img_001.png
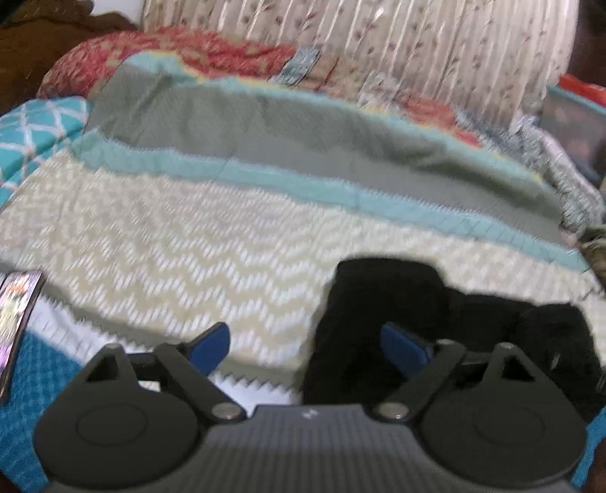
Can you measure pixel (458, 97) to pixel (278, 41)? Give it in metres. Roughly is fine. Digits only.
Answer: 0.88
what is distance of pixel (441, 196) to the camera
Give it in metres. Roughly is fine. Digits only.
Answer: 0.51
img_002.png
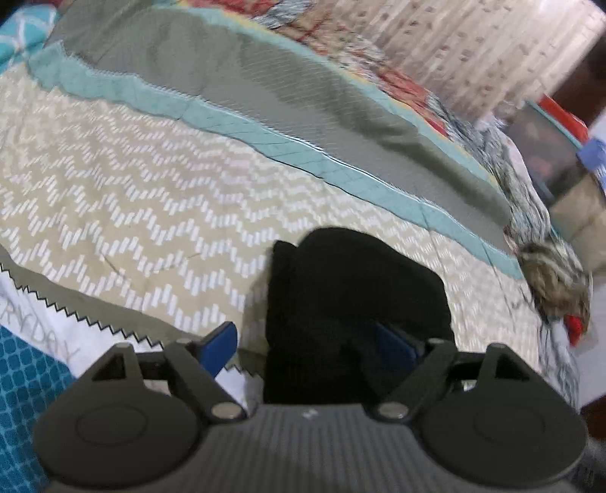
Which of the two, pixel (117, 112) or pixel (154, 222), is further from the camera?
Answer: pixel (117, 112)
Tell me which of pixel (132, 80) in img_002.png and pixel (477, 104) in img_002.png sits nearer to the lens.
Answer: pixel (132, 80) in img_002.png
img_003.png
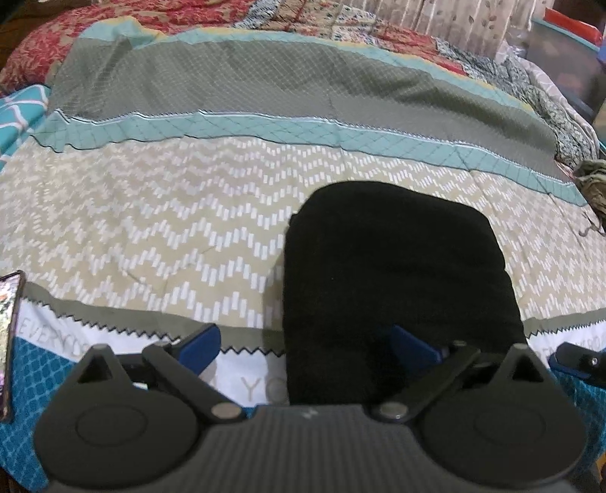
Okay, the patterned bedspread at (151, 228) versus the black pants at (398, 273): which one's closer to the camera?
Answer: black pants
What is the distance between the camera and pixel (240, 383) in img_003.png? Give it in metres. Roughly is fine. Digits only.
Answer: 0.16
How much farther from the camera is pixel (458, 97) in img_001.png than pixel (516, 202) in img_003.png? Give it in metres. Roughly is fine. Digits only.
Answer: 0.72
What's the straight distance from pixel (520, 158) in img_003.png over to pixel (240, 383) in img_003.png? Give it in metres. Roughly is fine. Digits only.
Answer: 0.68
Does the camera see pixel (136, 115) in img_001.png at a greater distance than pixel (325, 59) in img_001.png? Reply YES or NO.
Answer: NO
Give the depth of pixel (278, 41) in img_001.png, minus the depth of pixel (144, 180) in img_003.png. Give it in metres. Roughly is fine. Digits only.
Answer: 0.65
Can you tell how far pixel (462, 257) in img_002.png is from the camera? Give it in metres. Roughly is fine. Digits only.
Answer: 0.44
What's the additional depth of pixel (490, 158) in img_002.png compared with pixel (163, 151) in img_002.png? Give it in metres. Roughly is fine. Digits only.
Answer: 0.67
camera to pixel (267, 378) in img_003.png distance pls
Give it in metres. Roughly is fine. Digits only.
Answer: 0.17
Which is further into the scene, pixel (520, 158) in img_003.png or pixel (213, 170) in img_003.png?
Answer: pixel (520, 158) in img_003.png
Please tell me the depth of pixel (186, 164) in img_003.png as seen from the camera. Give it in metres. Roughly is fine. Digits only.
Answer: 0.29
